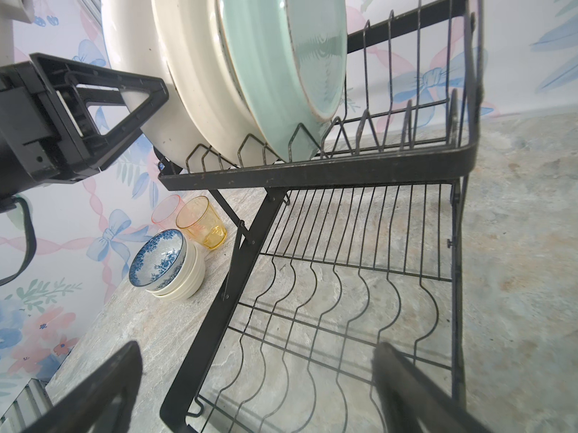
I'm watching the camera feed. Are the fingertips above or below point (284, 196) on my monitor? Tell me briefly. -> The fingertips appear below point (284, 196) in the image.
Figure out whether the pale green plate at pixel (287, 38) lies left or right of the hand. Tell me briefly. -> Hmm, right.
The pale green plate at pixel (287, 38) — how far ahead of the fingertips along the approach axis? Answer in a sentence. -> That'd be 11.1 cm.
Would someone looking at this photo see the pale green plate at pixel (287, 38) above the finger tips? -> Yes.
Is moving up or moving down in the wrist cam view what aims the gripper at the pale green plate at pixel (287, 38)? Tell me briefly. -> Up, in its own frame.
